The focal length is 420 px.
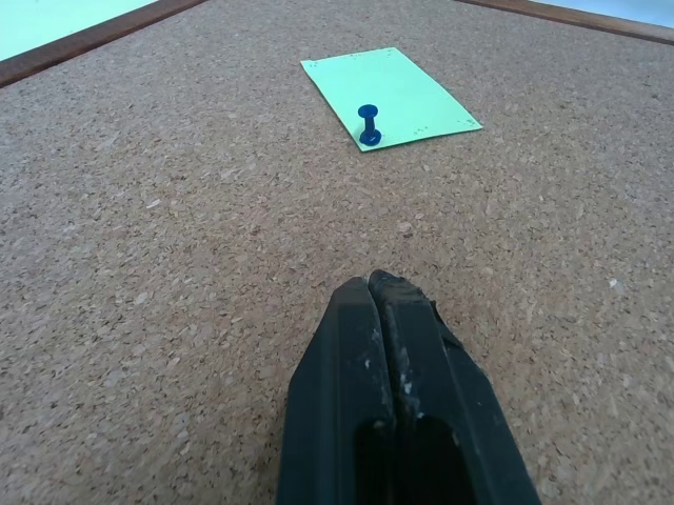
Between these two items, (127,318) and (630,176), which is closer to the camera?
(127,318)

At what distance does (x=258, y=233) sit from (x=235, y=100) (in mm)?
77

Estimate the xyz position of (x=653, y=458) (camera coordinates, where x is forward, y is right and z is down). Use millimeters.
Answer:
(82, 62, 41)

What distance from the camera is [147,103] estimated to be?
16.8 centimetres

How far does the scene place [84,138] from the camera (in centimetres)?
15.2

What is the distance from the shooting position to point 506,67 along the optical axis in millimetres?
192

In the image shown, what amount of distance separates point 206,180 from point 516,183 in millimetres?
101

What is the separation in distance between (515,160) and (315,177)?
0.070 m

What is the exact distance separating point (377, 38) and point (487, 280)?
15.7 cm

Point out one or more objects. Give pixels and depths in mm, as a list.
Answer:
- dark blue pushpin [369,124]: 145 mm

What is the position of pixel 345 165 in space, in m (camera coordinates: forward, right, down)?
(0.143, 0.003, -0.030)

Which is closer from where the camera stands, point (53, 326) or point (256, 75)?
point (53, 326)

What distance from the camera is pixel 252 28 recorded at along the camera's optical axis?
219 millimetres

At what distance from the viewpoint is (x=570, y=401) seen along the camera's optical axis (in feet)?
0.293

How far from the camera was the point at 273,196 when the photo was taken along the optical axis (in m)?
0.132

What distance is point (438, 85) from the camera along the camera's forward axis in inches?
7.09

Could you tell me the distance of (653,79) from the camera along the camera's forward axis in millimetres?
184

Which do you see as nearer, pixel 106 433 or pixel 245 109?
pixel 106 433
